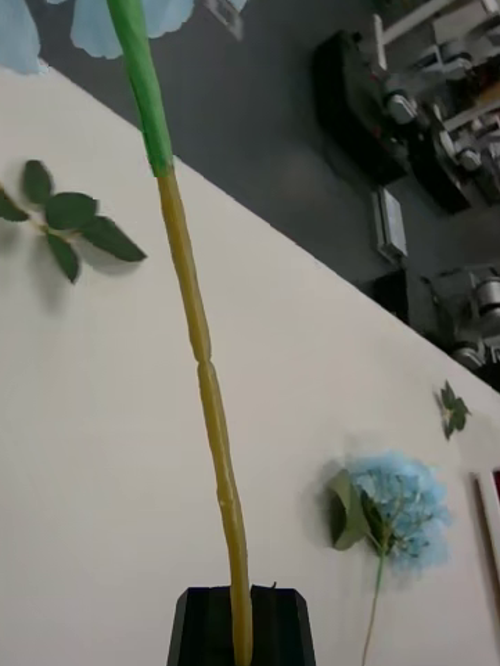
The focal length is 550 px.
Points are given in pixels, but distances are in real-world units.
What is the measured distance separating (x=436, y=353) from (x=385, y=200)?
222.2 cm

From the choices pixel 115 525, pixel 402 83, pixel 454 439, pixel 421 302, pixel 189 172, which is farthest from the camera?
pixel 402 83

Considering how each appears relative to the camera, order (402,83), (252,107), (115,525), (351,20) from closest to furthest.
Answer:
(115,525) < (252,107) < (402,83) < (351,20)

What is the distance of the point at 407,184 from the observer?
365.9 centimetres

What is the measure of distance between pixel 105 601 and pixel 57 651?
4.3 cm

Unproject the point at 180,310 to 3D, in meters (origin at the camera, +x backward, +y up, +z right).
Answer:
(-0.508, 0.021, -0.065)

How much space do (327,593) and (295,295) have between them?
1.110 feet

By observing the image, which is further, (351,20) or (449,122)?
(449,122)

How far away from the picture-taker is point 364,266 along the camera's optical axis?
2.747 meters

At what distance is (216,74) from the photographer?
2.136 m

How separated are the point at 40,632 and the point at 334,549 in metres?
0.347

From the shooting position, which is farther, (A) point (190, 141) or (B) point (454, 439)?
(A) point (190, 141)

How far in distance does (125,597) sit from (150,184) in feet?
1.180

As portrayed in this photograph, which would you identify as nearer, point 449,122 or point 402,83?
point 402,83

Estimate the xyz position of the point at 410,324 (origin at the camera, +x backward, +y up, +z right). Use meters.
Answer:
(-2.538, 0.039, 0.748)

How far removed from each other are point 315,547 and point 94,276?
1.166 feet

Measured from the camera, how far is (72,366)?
400 mm

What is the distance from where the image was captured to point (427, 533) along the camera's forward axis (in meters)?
0.657

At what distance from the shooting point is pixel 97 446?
0.398 meters

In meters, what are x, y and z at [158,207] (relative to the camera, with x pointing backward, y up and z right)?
(-0.524, 0.122, -0.088)

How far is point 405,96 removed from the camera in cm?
295.8

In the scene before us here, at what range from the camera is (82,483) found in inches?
14.96

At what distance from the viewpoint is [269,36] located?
2.612 m
